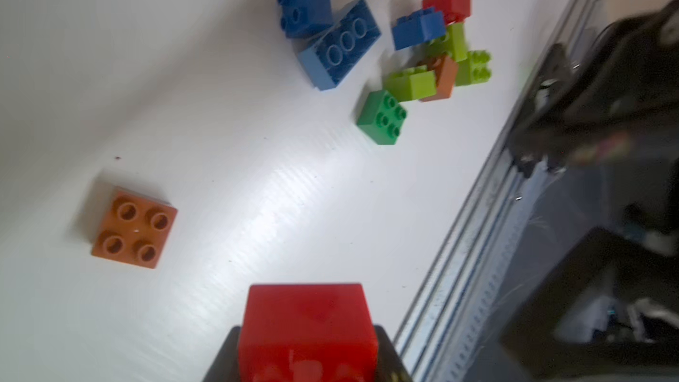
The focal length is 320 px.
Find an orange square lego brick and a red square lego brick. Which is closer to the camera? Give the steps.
Orange square lego brick: at (135, 225), depth ≈ 16.5 cm
Red square lego brick: at (307, 338), depth ≈ 7.3 cm
Compare the depths: 7.3 < 16.5
Closer to the camera: red square lego brick
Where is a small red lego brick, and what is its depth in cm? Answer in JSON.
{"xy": [450, 2], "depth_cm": 28.0}
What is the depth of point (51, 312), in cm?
16.2
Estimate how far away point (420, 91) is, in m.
0.26
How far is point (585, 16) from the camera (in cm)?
52.6
